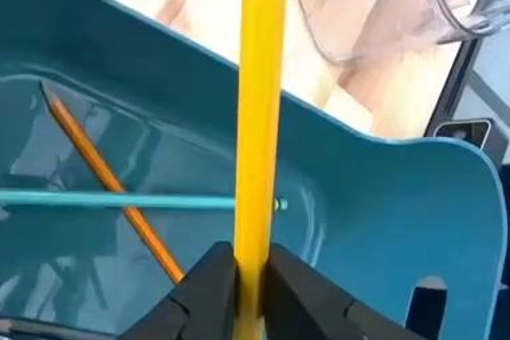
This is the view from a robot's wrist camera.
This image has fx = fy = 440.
Input: Does the orange pencil @ <106, 179> lie left or right of the jaws?
Output: left
Input: How far does the TCP still need to travel forward to reach the level of the orange pencil @ <106, 179>?
Output: 11.7 cm
Input: Is the fingertip distance to the yellow pencil @ <259, 118> shorter than 6.1 cm?
Output: yes
